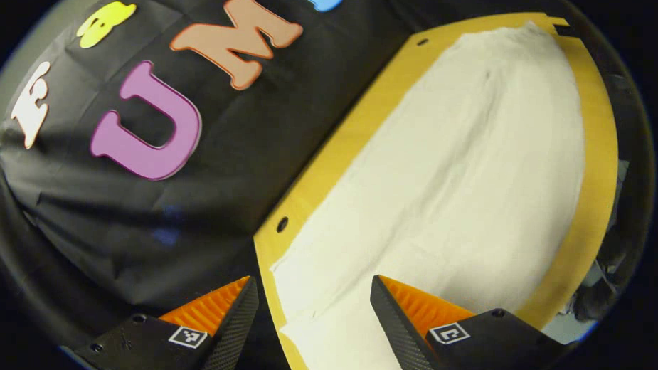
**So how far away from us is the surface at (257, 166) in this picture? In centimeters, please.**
64.4cm

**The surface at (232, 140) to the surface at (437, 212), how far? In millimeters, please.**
532mm

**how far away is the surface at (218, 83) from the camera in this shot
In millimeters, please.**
495mm

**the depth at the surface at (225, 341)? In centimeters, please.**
7.1cm

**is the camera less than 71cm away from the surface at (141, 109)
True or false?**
true

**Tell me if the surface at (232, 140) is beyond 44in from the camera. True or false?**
false

